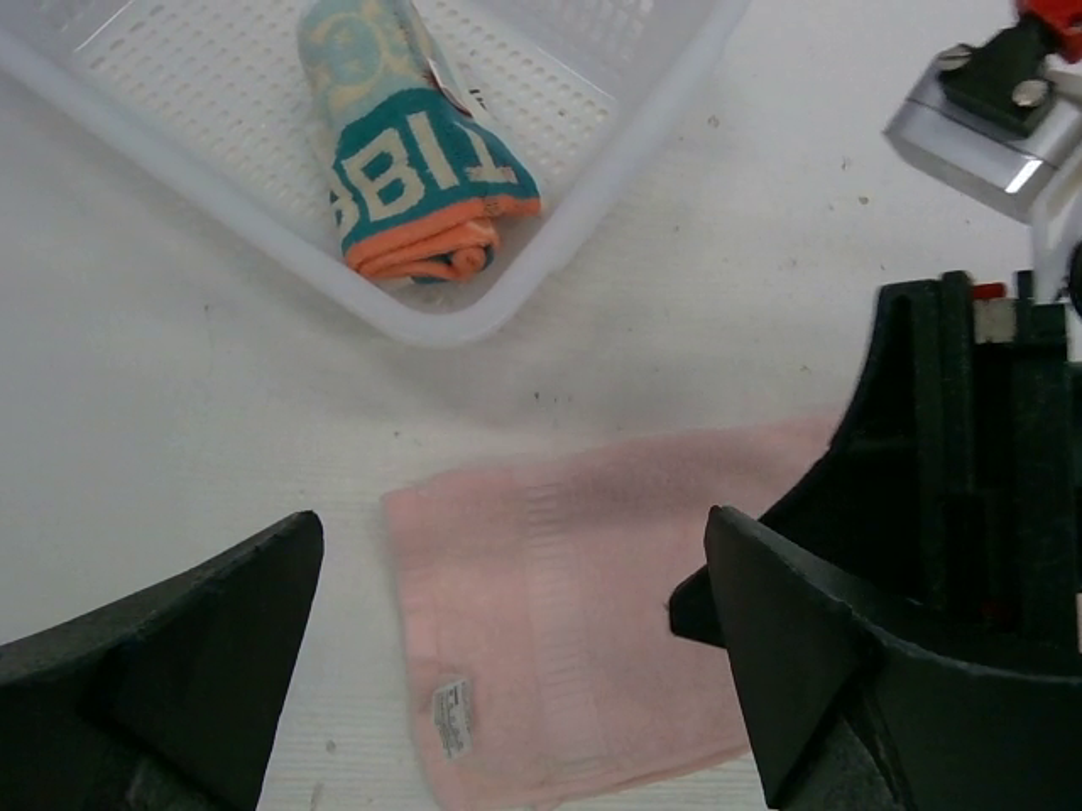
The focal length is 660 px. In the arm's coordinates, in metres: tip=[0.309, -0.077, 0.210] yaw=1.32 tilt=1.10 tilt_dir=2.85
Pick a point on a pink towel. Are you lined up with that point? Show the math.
Pink towel: pixel (558, 691)
Going straight down, the gripper lands at: (494, 555)
Gap right in the picture ≈ 0.033 m
Gap up in the picture ≈ -0.066 m
Picture right, in the arm's axes = (cos(yaw), sin(yaw)) = (cos(1.32), sin(1.32)) = (0.248, 0.969)
Picture up, in the arm's axes = (-sin(yaw), cos(yaw)) = (-0.969, 0.248)
Move = gap right · picture right + gap up · picture up = 0.033 · (0.248, 0.969) + (-0.066) · (-0.969, 0.248) = (0.072, 0.016) m
Goal = tip + move = (0.309, -0.077) + (0.072, 0.016) = (0.381, -0.061) m
Distance to move = √(0.072² + 0.016²) = 0.074 m
Lined up (within 0.02 m)? 0.074 ≥ 0.02, so no
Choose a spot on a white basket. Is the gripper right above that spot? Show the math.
White basket: pixel (193, 85)
Going straight down, the gripper lands at: (494, 555)
Gap right in the picture ≈ -0.182 m
Gap up in the picture ≈ 0.266 m
Picture right, in the arm's axes = (cos(yaw), sin(yaw)) = (cos(1.32), sin(1.32)) = (0.248, 0.969)
Picture up, in the arm's axes = (-sin(yaw), cos(yaw)) = (-0.969, 0.248)
Move = gap right · picture right + gap up · picture up = -0.182 · (0.248, 0.969) + 0.266 · (-0.969, 0.248) = (-0.303, -0.110) m
Goal = tip + move = (0.309, -0.077) + (-0.303, -0.110) = (0.006, -0.187) m
Distance to move = √((-0.303)² + (-0.110)²) = 0.322 m
Lined up (within 0.02 m)? 0.322 ≥ 0.02, so no
